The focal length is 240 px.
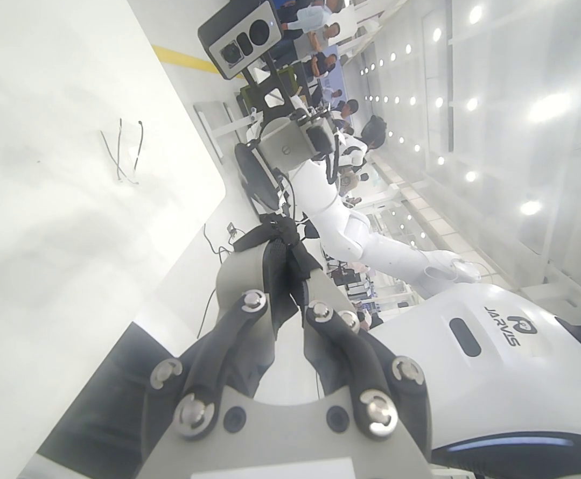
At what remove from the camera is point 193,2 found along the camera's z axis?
2612 millimetres

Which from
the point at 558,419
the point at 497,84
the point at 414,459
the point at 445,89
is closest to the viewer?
the point at 414,459

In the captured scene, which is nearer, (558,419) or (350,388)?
(350,388)

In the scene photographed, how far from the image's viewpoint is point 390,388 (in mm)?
69

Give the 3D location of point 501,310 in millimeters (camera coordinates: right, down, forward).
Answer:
(337, 115, 377)

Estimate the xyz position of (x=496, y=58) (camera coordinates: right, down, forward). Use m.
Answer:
(3.232, -2.813, 3.853)

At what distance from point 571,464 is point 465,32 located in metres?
6.208

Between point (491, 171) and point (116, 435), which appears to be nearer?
point (116, 435)

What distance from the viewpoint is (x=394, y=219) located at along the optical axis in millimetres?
6189

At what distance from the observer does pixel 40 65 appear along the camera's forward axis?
344 mm

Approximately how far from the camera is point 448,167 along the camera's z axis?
5.458 meters

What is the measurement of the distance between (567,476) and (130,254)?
2.169 ft

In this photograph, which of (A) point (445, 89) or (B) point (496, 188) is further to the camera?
(A) point (445, 89)

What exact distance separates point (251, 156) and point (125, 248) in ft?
0.961

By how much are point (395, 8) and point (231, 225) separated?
6.652 m

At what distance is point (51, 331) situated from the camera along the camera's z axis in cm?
27.1

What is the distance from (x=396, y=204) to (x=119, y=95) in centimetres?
663.6

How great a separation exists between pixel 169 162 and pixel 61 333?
39.0cm

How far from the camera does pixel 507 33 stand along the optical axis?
361.1cm

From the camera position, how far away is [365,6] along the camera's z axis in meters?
5.526

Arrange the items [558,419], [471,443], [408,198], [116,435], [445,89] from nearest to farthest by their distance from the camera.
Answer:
[558,419] < [471,443] < [116,435] < [445,89] < [408,198]

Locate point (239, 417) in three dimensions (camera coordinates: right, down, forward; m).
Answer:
(-0.013, 0.046, 0.060)

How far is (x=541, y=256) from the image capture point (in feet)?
12.414
